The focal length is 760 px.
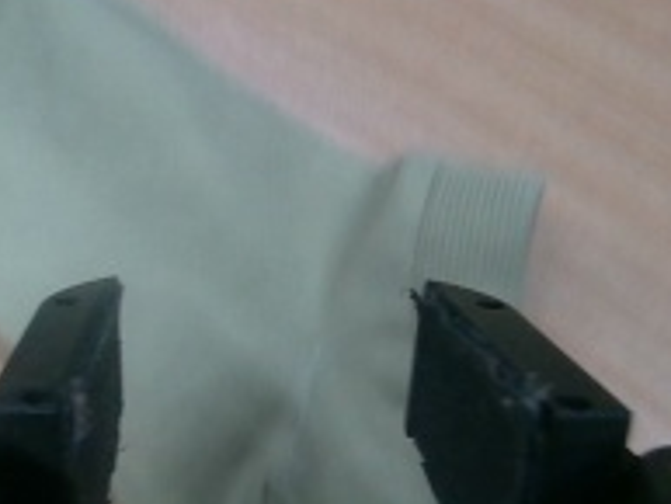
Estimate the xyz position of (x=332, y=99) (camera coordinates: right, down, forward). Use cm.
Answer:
(-0.2, -3.4, 17.7)

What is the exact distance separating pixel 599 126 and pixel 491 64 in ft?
0.089

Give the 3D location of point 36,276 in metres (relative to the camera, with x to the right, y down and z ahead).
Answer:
(-0.059, 0.005, 0.141)

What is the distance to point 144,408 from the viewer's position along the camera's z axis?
0.122 metres

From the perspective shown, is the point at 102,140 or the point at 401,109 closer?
the point at 102,140

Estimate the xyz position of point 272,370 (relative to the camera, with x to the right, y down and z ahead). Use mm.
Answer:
(-10, 20, 124)

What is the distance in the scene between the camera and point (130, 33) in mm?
167

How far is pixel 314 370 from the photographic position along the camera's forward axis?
125 millimetres

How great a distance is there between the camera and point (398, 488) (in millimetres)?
115

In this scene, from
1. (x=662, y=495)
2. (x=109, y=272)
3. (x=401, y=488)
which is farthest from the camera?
(x=109, y=272)

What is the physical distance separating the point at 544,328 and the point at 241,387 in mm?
66

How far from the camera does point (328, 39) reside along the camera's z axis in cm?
18.4

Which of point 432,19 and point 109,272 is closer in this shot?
point 109,272

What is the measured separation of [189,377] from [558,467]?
0.067m

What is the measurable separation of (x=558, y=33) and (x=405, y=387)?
0.108 meters

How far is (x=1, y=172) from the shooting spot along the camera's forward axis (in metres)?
0.152

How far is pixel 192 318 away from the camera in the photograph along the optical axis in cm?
13.1

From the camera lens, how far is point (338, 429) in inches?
4.67

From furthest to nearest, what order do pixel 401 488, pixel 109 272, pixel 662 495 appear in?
pixel 109 272
pixel 401 488
pixel 662 495

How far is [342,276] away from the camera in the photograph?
135mm

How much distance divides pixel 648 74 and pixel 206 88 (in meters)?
0.099

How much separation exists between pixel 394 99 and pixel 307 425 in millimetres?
87

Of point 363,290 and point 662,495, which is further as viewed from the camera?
point 363,290
